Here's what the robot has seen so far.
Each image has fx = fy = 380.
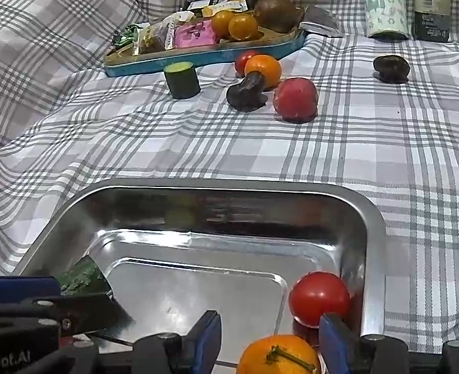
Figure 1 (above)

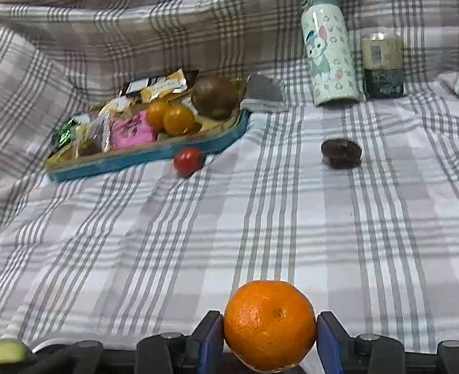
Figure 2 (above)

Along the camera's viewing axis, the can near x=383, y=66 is 48.2 cm out.
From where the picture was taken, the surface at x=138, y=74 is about 66.1 cm away.
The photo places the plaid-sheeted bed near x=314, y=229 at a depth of 32.3 cm.
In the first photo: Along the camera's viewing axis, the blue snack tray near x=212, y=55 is 50.2 cm out.
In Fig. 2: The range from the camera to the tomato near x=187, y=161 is 43.7 cm.
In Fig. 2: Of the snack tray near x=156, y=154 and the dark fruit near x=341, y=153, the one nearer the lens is the dark fruit.
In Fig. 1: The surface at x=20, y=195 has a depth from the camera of 35.6 cm.
